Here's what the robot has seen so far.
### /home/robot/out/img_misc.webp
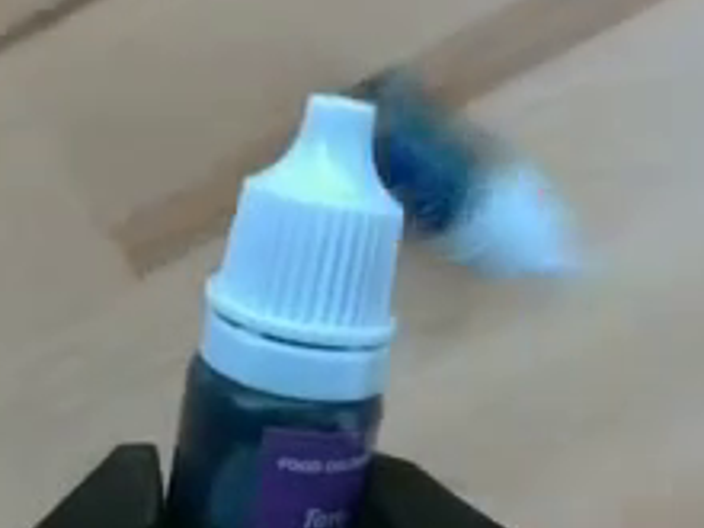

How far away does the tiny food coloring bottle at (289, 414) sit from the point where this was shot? 0.09 m
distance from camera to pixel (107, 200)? 0.17 m
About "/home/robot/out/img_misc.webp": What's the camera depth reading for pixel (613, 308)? 0.21 m
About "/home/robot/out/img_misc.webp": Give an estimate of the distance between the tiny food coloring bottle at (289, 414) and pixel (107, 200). 0.09 m
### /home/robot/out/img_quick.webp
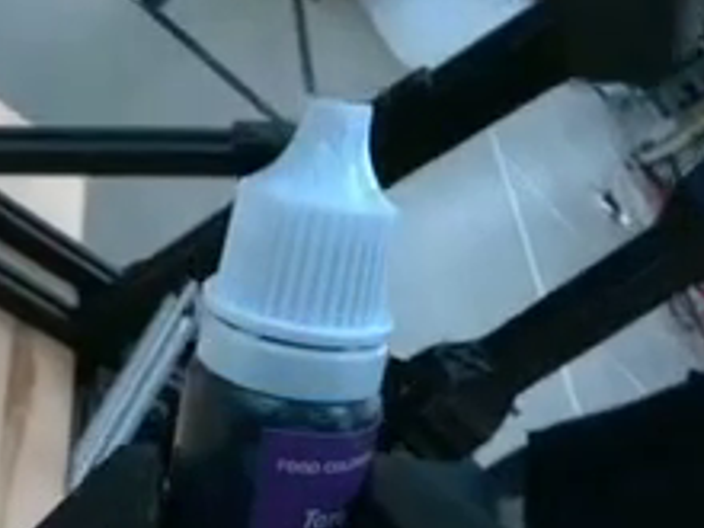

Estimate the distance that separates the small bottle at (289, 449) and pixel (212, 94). 3.04 m
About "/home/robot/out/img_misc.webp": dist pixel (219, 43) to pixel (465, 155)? 0.04 m
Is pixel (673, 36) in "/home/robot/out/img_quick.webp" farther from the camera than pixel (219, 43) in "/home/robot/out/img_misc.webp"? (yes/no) no
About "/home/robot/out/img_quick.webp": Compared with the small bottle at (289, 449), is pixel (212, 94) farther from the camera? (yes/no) yes
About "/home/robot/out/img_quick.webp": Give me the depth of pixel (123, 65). 2.65 m
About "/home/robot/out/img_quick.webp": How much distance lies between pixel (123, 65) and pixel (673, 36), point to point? 2.67 m
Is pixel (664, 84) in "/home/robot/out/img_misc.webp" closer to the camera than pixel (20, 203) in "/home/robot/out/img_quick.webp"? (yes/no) yes
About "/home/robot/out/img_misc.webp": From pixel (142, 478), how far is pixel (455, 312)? 0.11 m
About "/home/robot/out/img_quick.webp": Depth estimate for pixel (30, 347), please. 0.64 m
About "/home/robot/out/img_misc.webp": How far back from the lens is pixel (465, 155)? 0.17 m
